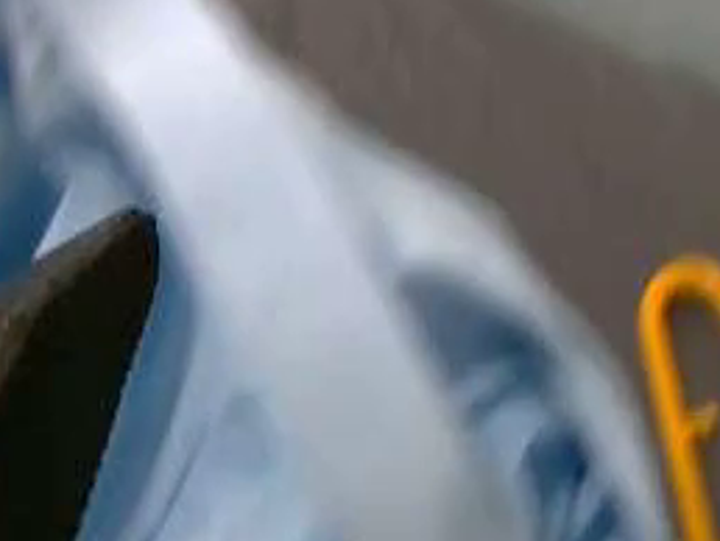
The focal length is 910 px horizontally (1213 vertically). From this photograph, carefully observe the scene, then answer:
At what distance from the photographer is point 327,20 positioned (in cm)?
65.7

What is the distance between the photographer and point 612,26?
59.9 centimetres

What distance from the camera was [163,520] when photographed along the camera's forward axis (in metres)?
0.37

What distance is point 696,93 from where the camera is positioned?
572 millimetres

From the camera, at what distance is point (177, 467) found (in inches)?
14.81

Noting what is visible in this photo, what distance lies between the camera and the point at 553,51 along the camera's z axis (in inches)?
24.18

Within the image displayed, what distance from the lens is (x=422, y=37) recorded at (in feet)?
2.09

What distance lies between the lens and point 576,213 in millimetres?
523
